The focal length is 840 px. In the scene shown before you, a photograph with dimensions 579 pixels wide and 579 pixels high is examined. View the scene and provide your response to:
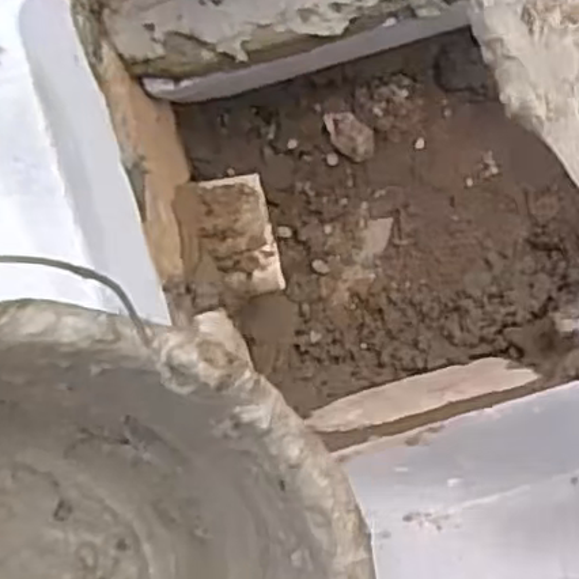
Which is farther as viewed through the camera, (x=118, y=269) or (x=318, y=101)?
(x=318, y=101)

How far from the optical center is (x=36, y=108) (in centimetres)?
50.6

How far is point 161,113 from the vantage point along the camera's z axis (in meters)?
0.779

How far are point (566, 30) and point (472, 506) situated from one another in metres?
0.285

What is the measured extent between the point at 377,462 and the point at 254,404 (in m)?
0.324

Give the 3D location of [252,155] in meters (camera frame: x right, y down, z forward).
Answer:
(-0.037, -0.145, 0.918)

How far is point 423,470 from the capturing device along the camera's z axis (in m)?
0.588

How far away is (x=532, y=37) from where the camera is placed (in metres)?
0.400

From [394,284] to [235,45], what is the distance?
0.373 m

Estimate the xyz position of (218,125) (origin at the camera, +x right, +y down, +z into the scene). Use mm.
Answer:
(-72, -175, 908)

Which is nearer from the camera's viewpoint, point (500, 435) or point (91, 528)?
point (91, 528)

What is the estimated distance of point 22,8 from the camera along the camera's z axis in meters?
0.519

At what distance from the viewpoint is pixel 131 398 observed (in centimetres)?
39.5

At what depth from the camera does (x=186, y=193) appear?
0.777 metres

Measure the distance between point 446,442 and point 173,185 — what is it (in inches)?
12.78

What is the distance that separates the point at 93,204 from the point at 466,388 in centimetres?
42.5

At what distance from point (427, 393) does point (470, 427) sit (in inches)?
7.75

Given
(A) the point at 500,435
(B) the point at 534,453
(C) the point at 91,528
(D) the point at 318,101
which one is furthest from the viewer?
(D) the point at 318,101

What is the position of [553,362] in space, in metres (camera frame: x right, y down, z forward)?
(0.249, 0.069, 0.763)

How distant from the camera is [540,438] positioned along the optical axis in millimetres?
567

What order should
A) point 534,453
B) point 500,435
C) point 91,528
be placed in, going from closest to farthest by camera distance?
point 91,528, point 534,453, point 500,435

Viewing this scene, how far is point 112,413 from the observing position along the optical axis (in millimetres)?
412
